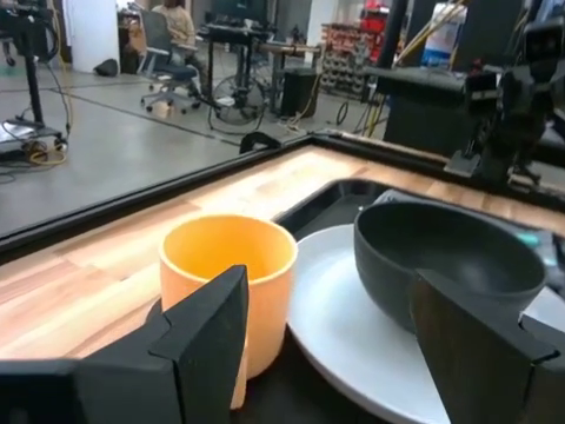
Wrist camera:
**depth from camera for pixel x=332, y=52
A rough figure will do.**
about 16 ft

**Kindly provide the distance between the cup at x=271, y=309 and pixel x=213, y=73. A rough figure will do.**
about 15 ft

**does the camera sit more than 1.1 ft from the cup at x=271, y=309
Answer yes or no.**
no

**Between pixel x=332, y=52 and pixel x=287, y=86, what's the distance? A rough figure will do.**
about 3 ft

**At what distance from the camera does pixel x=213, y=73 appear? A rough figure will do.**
about 15 ft

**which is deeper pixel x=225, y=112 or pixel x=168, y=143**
pixel x=225, y=112

